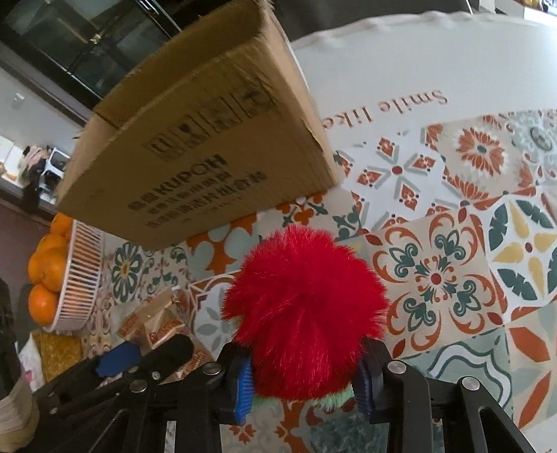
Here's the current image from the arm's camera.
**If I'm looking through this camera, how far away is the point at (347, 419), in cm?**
12.5

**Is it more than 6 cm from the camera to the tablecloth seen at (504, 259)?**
Yes.

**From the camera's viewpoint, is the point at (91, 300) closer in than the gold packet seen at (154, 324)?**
No.

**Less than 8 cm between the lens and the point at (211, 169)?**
No.

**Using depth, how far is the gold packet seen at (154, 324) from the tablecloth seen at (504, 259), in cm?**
25.8

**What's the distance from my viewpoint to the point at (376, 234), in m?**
0.190

